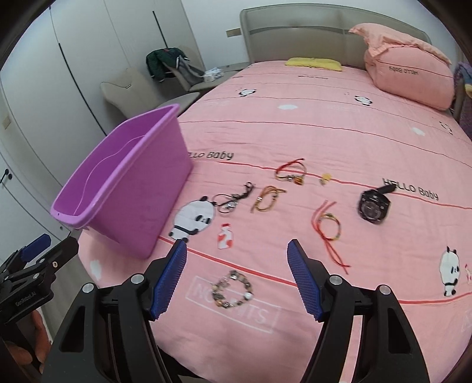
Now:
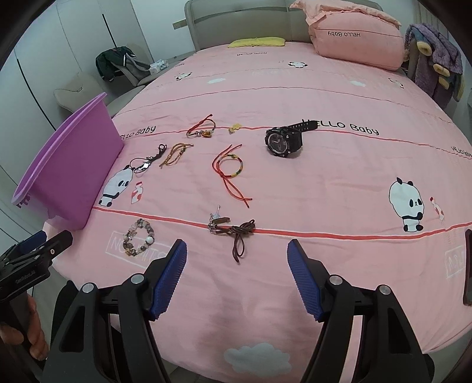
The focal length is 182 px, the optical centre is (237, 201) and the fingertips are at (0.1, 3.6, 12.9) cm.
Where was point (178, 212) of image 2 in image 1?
[281, 271]
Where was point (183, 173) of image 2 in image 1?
[280, 225]
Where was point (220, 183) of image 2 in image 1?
[321, 245]
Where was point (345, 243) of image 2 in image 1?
[408, 307]
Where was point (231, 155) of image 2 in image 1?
[329, 215]
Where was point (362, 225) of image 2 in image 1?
[420, 292]
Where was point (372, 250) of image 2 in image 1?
[422, 312]
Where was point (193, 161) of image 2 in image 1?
[288, 212]
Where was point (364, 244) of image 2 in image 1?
[418, 307]
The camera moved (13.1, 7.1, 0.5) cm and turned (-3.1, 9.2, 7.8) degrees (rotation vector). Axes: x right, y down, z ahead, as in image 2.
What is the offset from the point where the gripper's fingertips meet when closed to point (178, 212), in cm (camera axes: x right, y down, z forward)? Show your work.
In image 1: (281, 271)
Lens distortion: too large to triangulate
Depth ≈ 27.7 cm
Right of the camera ≈ -9.3 cm
Down from the camera ≈ 1.8 cm
From the fingertips = (right, down, depth) - fingertips = (-9.3, 1.8, 27.7) - (0.1, 3.6, 12.9) = (-9.4, -1.8, 14.8) cm
Between the fingers? no
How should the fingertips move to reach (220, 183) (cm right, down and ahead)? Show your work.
In image 1: (321, 245)
Lens distortion: too large to triangulate
Depth ≈ 29.3 cm
Right of the camera = (x - centre x) · depth / focal length = (220 - 237) · 29.3 / 182 = -2.7 cm
Down from the camera = (y - centre y) · depth / focal length = (183 - 201) · 29.3 / 182 = -2.9 cm
From the fingertips = (right, down, depth) - fingertips = (-2.7, -2.9, 29.3) - (0.1, 3.6, 12.9) = (-2.8, -6.5, 16.4) cm
Between the fingers? no
